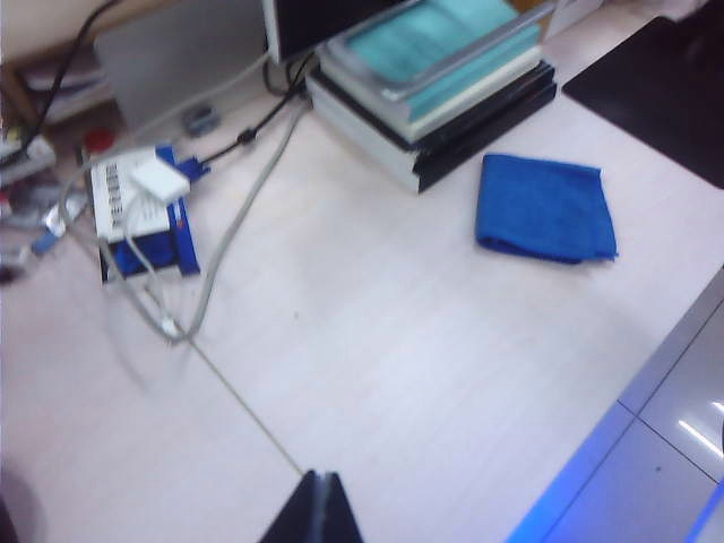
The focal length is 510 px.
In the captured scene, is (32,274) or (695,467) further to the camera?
(695,467)

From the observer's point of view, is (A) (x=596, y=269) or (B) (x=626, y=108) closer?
(A) (x=596, y=269)

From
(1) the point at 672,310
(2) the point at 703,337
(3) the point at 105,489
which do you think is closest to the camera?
(3) the point at 105,489

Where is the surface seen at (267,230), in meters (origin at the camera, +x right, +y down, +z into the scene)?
(-0.126, -0.052, 0.620)

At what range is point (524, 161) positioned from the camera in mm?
682

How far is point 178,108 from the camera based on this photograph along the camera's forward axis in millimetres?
657

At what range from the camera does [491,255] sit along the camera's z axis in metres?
0.615

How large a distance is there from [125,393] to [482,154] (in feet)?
1.721

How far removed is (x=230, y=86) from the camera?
675 millimetres

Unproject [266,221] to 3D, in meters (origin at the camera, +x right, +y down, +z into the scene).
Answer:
(-0.129, -0.064, 0.628)

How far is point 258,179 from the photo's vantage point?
66.0cm

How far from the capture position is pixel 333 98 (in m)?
0.685

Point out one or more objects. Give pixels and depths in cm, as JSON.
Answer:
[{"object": "rag", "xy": [545, 208], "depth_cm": 64.1}]

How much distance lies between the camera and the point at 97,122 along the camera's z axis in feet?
2.207

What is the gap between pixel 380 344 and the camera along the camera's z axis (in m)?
0.543

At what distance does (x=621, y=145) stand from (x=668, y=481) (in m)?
0.931

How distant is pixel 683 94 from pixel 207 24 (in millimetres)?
700

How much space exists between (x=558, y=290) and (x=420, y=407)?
0.218 m
